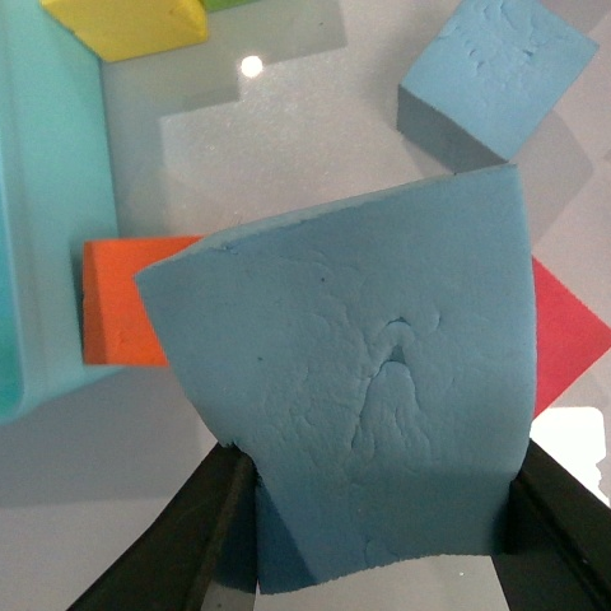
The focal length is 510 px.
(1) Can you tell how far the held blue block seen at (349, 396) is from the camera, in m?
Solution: 0.08 m.
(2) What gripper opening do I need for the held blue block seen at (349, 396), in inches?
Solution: 2 in.
